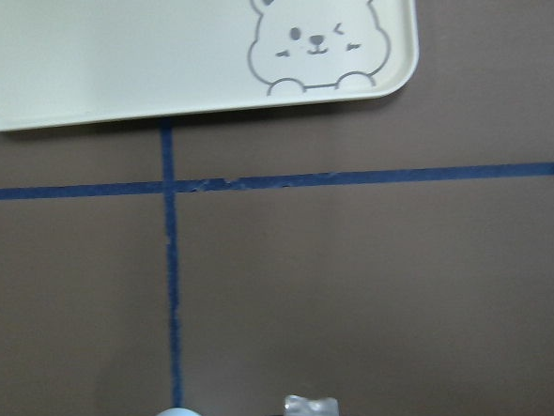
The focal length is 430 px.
Question: Checking: how far is the spot at pixel (178, 211) from my camera right now?
Answer: 36.0 centimetres.

Question: What distance separates the spot at pixel (168, 358) from the spot at pixel (178, 211)?
Answer: Around 12.2 centimetres, point to point.

Question: Give me the direct distance from the spot at pixel (137, 219) to the spot at pixel (84, 322).
Answer: Estimated: 9.9 centimetres.

Question: Using depth, how far is the spot at pixel (300, 376) from the spot at pixel (189, 38)?
Answer: About 29.2 centimetres.

